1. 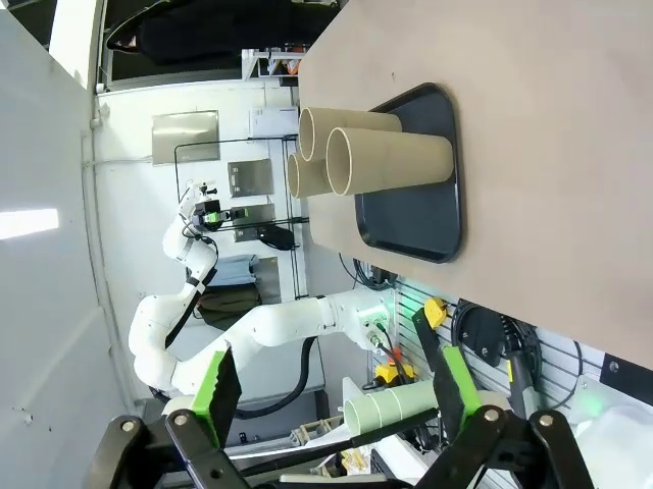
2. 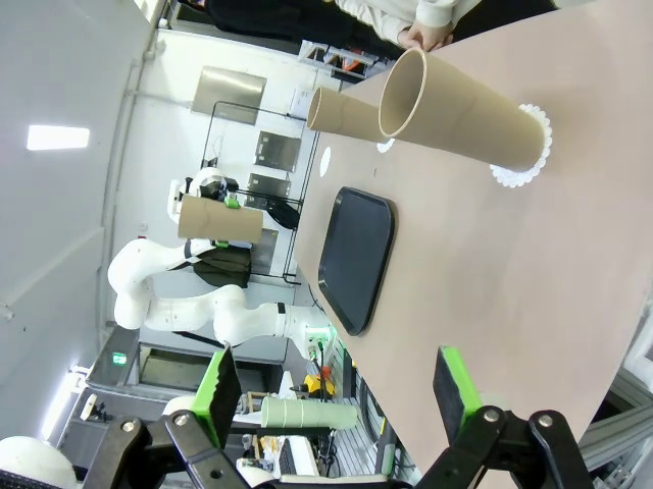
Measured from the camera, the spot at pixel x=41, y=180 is 2.17 metres away.
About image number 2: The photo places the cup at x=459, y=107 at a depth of 0.28 metres.
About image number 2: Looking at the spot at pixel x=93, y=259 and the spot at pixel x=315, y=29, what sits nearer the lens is the spot at pixel x=315, y=29.
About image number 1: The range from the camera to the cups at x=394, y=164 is 0.44 metres.
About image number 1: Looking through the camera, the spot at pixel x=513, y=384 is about 0.53 metres away.
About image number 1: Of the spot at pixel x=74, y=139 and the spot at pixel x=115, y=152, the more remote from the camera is the spot at pixel x=115, y=152.
